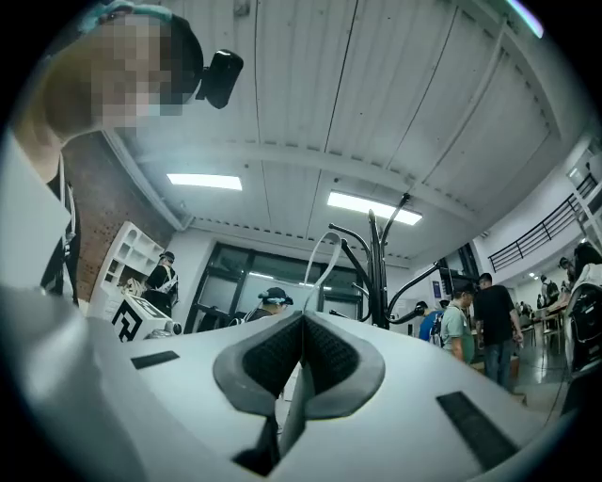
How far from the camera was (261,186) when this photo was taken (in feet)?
6.38

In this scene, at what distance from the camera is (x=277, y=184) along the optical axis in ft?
6.12

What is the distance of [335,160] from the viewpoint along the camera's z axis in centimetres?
136.1

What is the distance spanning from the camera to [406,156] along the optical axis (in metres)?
1.20

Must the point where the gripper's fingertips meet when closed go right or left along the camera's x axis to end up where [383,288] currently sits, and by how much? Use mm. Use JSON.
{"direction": "right", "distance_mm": 230}

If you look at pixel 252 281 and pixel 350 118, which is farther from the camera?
pixel 252 281

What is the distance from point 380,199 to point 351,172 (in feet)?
2.35

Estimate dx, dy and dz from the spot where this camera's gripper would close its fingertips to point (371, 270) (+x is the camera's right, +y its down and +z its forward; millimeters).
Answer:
(214, 36, 304)

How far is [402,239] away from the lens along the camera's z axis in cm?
241.3

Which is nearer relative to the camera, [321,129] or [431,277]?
[321,129]

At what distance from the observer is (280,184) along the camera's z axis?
1.86 metres

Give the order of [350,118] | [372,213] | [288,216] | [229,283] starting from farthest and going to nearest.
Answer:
[229,283]
[288,216]
[350,118]
[372,213]

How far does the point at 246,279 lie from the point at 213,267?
85.3 cm

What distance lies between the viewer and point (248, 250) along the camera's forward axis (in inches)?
126.78

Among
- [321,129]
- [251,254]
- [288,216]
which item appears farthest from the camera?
[251,254]

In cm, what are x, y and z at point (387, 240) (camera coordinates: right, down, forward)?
(161.8, -2.5, 253.4)

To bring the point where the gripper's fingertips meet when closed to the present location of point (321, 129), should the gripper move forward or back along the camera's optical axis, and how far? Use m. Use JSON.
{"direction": "forward", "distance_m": 1.071}

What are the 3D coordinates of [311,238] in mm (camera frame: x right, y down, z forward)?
(166, -65, 2941)

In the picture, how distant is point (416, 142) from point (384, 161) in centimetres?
39.9

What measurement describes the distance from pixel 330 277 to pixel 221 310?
2454 millimetres

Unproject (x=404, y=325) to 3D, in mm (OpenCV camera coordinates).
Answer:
(1792, 1481, 1990)

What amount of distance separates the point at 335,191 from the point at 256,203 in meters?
1.44

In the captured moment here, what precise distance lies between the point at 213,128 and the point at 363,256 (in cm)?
330.0

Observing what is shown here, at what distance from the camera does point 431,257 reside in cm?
243.1

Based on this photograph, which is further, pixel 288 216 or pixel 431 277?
pixel 431 277

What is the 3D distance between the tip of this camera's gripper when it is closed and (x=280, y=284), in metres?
3.01

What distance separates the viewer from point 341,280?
10.322ft
